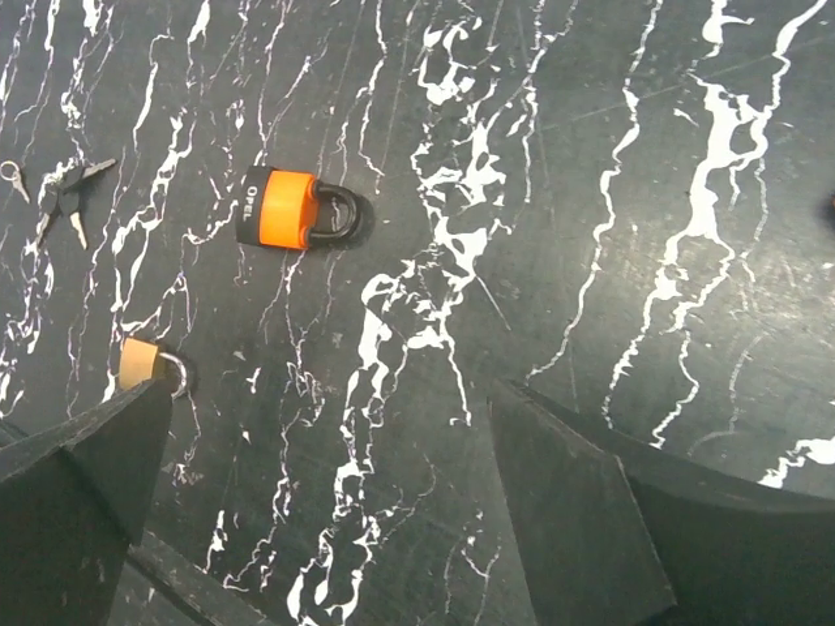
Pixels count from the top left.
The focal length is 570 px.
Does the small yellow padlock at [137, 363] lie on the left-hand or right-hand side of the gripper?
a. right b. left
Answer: b
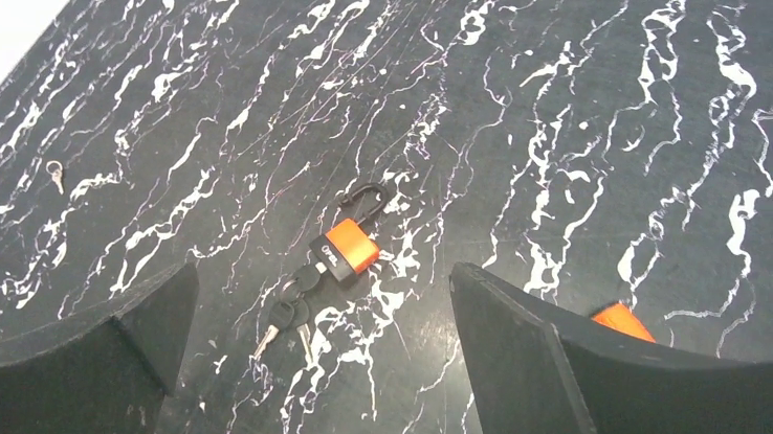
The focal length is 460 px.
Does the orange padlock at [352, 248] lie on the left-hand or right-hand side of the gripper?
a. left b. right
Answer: b
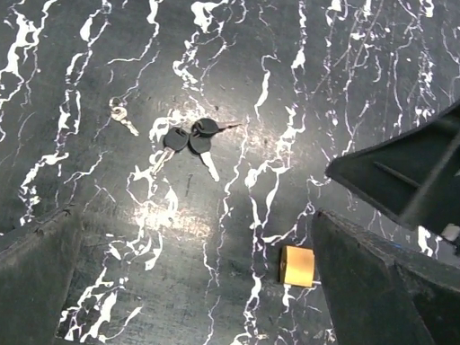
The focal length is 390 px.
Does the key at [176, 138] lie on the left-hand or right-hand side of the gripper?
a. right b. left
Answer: b
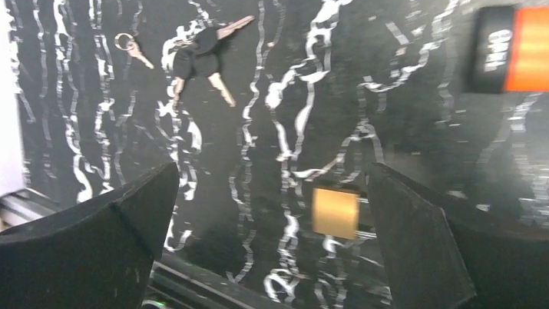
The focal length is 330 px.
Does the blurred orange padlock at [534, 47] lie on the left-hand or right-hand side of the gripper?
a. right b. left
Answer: a
